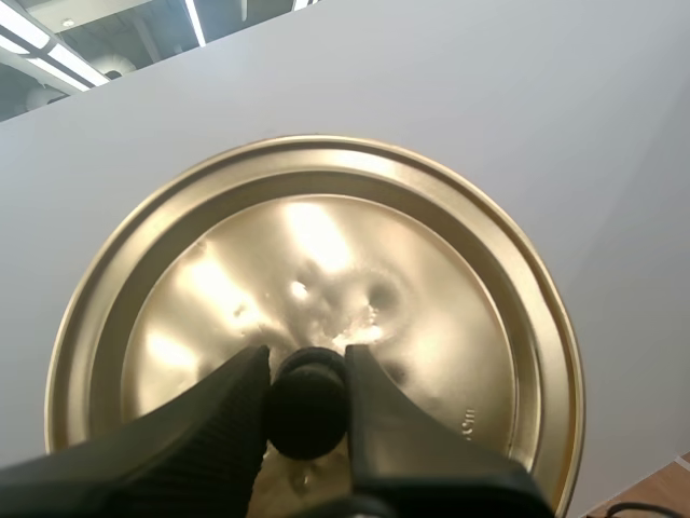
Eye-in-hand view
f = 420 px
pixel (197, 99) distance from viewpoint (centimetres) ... 42
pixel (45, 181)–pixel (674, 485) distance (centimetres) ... 91
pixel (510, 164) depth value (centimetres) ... 51
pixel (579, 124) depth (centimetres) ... 52
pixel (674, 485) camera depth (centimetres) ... 63
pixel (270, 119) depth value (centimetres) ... 44
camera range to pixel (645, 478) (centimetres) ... 65
